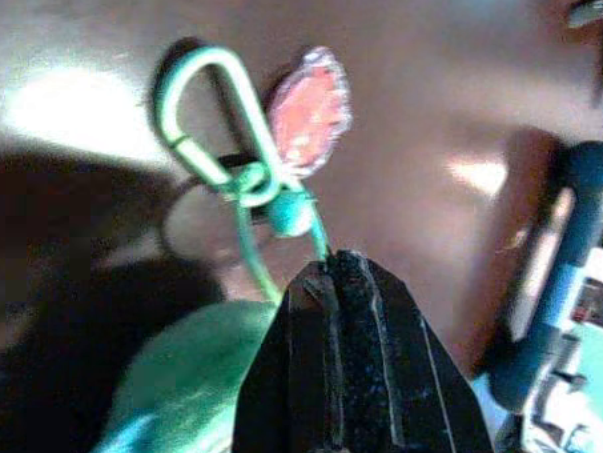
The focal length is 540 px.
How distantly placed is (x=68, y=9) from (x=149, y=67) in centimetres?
1.7

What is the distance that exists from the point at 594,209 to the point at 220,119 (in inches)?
11.18

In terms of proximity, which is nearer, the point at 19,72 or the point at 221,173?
the point at 19,72

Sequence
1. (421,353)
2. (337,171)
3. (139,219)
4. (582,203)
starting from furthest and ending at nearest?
(582,203)
(337,171)
(139,219)
(421,353)

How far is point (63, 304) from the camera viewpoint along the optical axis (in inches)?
3.84

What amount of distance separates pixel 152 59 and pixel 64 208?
0.03 metres

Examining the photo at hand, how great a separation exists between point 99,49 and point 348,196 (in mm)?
84

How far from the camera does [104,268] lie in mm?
102

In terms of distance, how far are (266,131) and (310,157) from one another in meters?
0.02

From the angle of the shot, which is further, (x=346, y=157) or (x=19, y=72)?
(x=346, y=157)

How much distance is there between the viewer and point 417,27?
16.1 centimetres

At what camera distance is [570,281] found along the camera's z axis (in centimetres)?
33.7

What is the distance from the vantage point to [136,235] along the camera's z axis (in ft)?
0.35

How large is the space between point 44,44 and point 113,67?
0.01 m

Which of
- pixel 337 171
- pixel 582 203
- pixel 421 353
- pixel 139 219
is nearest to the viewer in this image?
pixel 421 353

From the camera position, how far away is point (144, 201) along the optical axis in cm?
10.5

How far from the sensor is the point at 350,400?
7.1cm

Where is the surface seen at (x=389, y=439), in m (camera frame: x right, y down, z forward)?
(0.011, 0.026, 0.067)

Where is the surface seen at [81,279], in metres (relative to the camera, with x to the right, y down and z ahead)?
(-0.041, 0.010, 0.099)

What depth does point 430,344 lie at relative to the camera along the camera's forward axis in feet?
0.26

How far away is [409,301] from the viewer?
8.7cm

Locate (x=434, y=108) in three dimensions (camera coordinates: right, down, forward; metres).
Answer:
(0.046, -0.041, 0.186)
